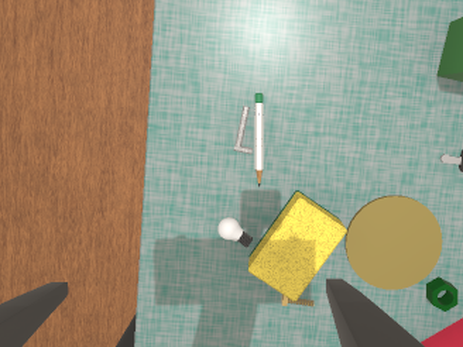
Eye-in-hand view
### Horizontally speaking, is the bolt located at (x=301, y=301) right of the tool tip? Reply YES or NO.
YES

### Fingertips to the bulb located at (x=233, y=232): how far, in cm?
Looks like 19.6 centimetres.

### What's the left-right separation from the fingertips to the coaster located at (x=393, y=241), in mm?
Roughly 154 millimetres to the right for the coaster located at (x=393, y=241).

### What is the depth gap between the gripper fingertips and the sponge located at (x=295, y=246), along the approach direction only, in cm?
Approx. 17.8 centimetres.

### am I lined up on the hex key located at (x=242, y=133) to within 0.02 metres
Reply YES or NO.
NO

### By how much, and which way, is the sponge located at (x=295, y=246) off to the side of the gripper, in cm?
Roughly 5.2 centimetres to the right for the sponge located at (x=295, y=246).

